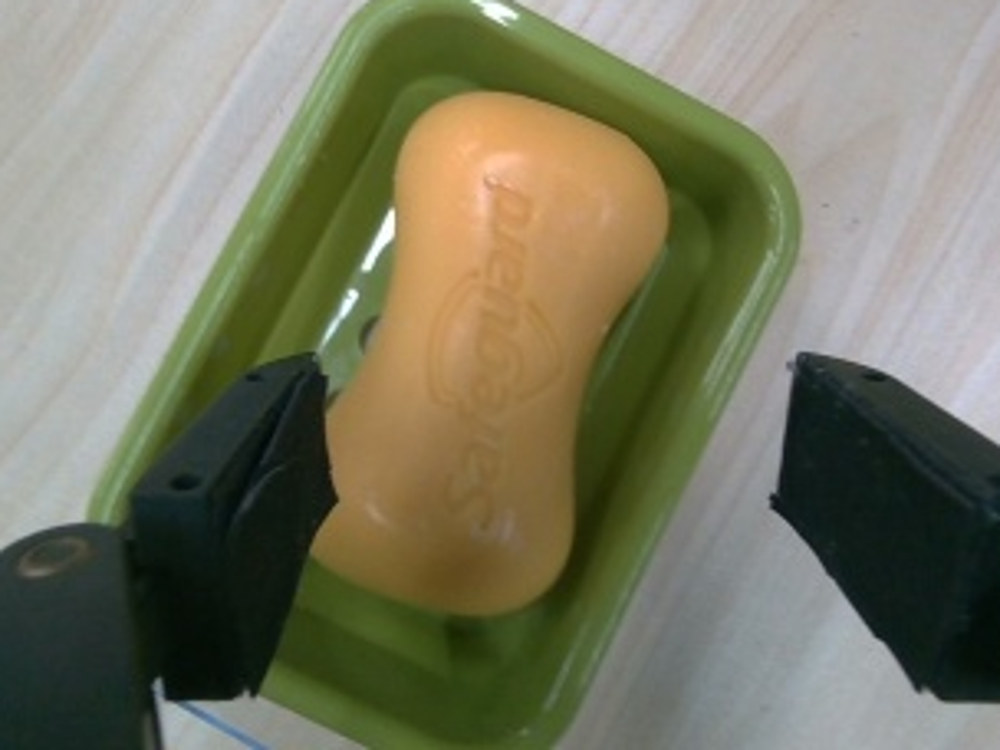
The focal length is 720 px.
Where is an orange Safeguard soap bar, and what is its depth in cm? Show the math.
Pixel: (527, 185)
Edges: (409, 599), (558, 111)
Span in the image = √((558 − 409)² + (599 − 111)²) = 510 px
Real span ≈ 8.9 cm
Depth = focal length × real span / span in the image = 720 × 8.9 / 510 = 12.6 cm
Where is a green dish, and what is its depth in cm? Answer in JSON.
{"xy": [409, 675], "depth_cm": 13.9}
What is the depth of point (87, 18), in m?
0.154
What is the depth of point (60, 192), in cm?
15.2
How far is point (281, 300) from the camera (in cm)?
13.6
